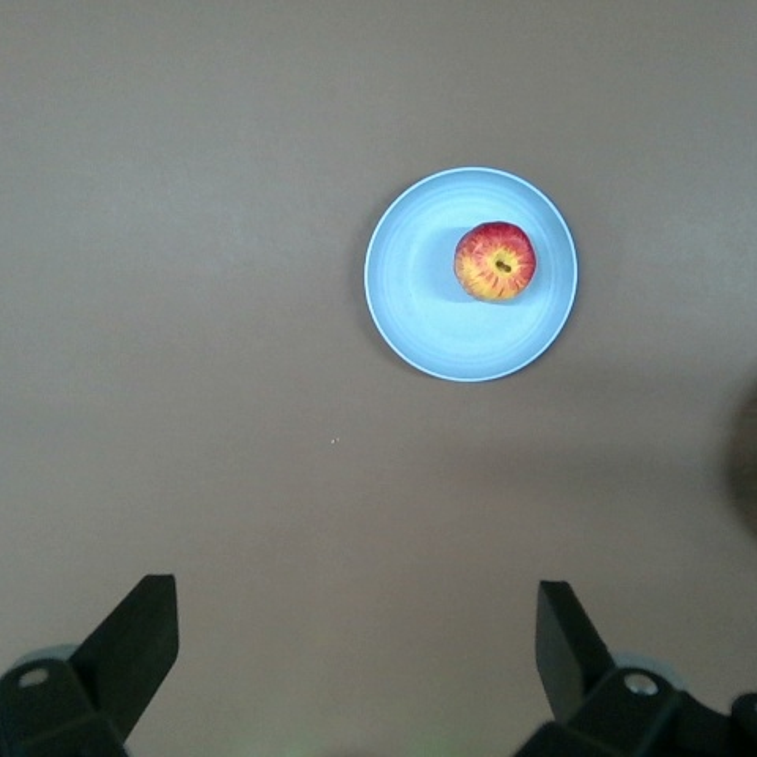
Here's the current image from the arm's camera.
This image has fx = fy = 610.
Is the gap between the fingertips and the apple at pixel (494, 256) smaller than 80 cm? yes
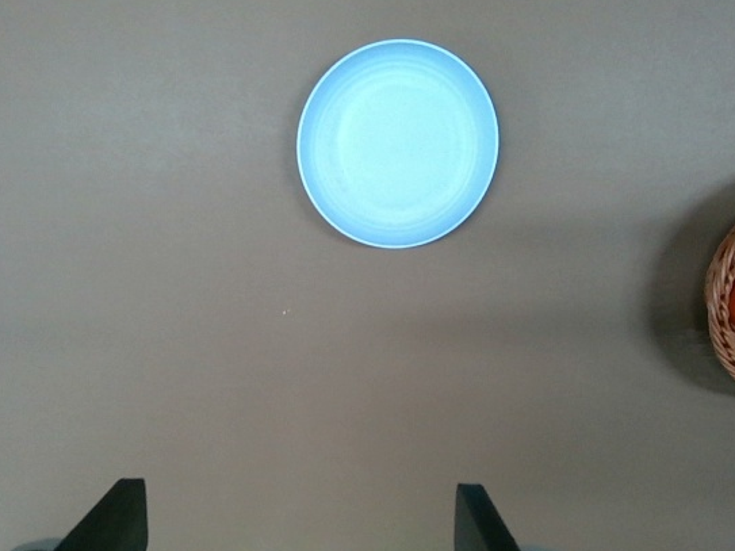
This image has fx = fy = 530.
Is the gap between the fingertips and the blue plate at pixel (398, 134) smaller than 80 cm? yes
